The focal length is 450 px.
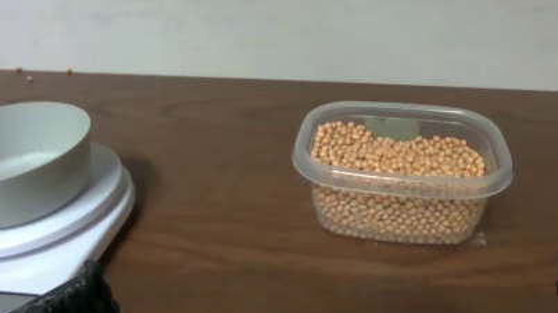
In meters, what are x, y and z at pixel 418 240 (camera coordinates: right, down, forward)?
(0.105, 0.063, 0.331)

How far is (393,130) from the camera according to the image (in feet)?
1.261

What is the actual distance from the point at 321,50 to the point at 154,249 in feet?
1.165

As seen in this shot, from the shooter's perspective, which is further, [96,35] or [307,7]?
[96,35]

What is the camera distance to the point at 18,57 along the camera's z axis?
67.8cm

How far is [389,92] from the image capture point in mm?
578

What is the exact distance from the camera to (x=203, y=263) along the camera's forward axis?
1.108ft

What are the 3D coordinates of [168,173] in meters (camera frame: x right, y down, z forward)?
(-0.103, 0.016, 0.441)

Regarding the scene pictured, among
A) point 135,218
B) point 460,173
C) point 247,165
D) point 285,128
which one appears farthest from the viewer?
point 285,128

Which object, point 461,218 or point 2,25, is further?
point 2,25

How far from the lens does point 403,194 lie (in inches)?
11.41

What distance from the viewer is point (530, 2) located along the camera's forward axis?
515mm

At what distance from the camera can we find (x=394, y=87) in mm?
586

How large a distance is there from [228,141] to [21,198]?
0.702 ft

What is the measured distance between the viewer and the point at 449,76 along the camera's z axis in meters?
0.583

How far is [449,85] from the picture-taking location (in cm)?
58.7

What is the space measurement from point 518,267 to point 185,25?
49.3 cm

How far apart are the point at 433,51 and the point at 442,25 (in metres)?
0.036

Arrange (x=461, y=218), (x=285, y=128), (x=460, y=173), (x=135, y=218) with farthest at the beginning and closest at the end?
(x=285, y=128), (x=135, y=218), (x=460, y=173), (x=461, y=218)

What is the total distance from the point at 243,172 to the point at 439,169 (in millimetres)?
185

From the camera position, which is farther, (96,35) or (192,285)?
(96,35)

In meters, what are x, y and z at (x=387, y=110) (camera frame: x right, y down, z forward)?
(0.095, -0.041, 0.383)

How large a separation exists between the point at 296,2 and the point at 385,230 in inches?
13.72
